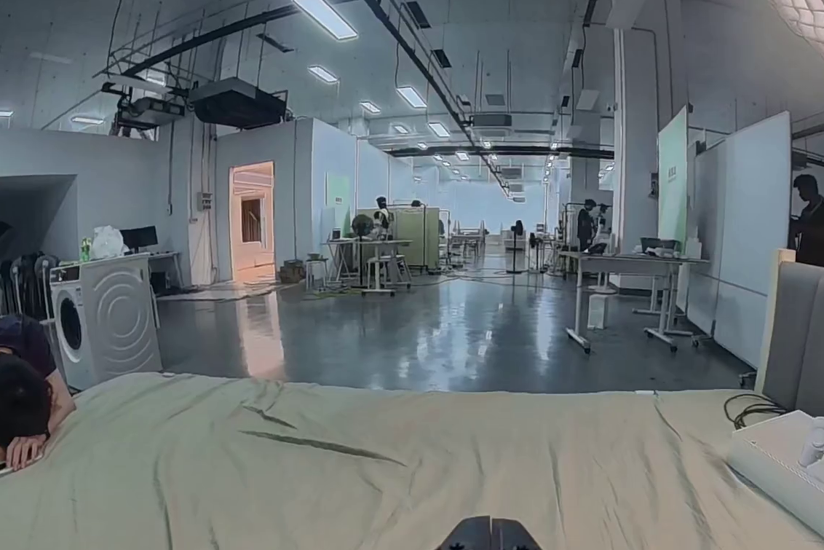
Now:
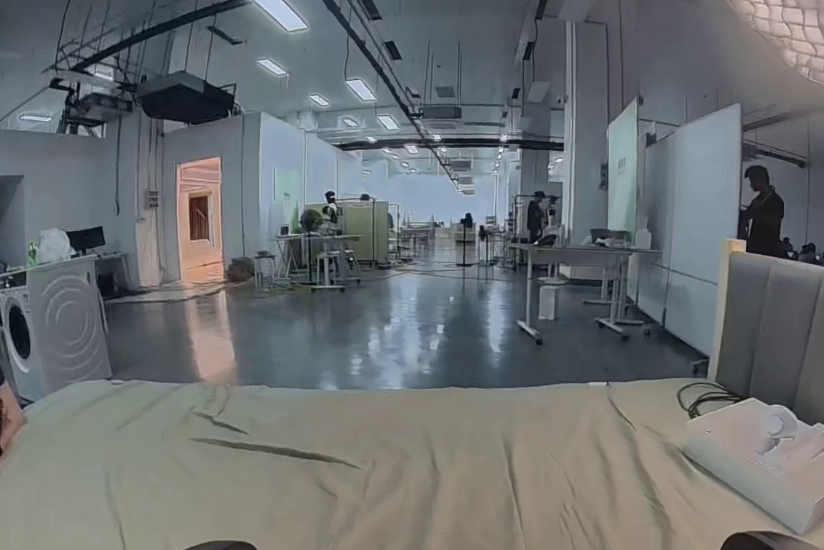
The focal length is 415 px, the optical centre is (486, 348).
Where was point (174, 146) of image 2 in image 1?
[226, 150]
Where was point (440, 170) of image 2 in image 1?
[491, 177]
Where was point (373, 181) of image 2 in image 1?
[424, 188]
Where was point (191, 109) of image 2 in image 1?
[244, 114]
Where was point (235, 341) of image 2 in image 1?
[285, 340]
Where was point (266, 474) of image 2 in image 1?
[314, 468]
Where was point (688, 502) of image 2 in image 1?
[730, 512]
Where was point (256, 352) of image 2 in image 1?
[305, 352]
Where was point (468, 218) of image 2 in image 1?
[518, 225]
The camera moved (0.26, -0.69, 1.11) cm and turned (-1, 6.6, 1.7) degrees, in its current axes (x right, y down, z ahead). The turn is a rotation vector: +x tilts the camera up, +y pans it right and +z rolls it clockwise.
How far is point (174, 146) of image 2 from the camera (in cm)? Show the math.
Match in image 1: (226, 150)
Lens distortion: too large to triangulate
Depth by eye ≈ 567.0 cm
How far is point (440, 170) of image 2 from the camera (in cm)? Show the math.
Match in image 1: (491, 177)
Lens distortion: too large to triangulate
Depth by eye ≈ 680.8 cm
